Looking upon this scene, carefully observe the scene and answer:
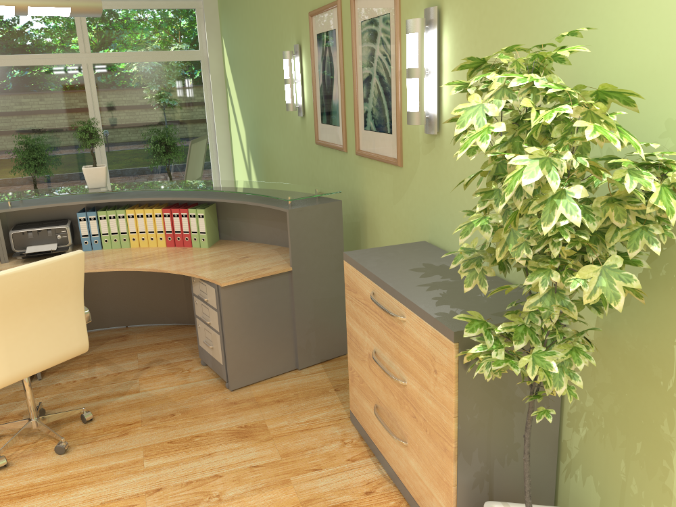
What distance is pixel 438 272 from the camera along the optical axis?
2663 mm

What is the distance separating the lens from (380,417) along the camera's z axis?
2.76 meters

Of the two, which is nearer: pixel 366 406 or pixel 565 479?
pixel 565 479

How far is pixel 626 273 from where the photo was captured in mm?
1465

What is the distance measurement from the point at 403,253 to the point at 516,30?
1.15 m

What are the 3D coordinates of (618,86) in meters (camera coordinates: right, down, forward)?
(0.86, -0.51, 1.83)

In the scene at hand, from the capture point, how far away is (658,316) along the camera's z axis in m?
1.81

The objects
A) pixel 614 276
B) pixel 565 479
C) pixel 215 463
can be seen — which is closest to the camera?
pixel 614 276

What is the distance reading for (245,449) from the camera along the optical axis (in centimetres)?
310

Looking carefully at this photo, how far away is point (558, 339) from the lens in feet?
5.61

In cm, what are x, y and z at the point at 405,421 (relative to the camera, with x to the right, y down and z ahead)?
(29, 71, 254)

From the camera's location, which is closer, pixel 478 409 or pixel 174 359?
pixel 478 409

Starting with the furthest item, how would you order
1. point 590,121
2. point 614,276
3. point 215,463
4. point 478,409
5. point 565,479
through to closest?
1. point 215,463
2. point 565,479
3. point 478,409
4. point 614,276
5. point 590,121

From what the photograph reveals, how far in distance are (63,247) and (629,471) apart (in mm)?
3748

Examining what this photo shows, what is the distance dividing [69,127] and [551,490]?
7996 millimetres

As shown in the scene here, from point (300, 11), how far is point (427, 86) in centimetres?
235

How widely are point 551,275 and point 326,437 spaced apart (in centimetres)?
197

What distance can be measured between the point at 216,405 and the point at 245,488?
0.82 metres

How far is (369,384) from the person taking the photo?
9.61 ft

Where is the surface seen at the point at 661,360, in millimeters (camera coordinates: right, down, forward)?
(979, 324, 1815)

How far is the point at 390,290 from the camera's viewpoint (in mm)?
2519

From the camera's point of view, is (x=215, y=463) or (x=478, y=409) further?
(x=215, y=463)

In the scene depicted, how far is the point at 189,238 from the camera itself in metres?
4.29
